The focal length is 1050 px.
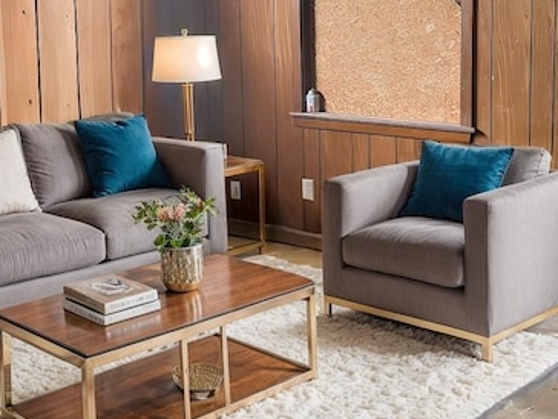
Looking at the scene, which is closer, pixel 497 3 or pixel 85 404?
pixel 85 404

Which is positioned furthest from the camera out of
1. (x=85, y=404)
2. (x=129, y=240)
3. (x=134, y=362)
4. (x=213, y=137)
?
(x=213, y=137)

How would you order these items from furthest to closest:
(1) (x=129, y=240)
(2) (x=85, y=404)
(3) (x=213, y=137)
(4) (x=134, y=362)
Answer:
(3) (x=213, y=137), (1) (x=129, y=240), (4) (x=134, y=362), (2) (x=85, y=404)

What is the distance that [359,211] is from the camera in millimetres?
4418

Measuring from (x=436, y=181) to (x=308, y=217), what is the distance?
4.65 feet

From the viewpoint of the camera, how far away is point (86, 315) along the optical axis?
11.2 feet

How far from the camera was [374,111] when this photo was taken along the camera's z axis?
5.46 metres

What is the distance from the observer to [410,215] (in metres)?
4.57

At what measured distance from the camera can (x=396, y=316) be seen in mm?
4253

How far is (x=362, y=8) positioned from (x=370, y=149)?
0.73 meters

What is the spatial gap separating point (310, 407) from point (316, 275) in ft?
5.37

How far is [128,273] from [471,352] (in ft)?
4.43

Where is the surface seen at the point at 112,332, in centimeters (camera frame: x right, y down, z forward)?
(-52, 38, 328)

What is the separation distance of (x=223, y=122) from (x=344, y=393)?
274 centimetres

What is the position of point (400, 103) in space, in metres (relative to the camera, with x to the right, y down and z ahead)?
(0.62, -0.54, 5.34)

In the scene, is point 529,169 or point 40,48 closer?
point 529,169

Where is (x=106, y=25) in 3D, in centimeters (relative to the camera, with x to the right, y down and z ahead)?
(-94, -101, 568)

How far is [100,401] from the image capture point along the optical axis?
11.7 ft

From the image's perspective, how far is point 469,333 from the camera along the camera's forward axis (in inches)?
158

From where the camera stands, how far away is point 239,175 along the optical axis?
6047mm

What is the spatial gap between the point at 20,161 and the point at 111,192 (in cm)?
46

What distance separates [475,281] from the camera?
155 inches

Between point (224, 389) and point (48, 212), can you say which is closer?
point (224, 389)
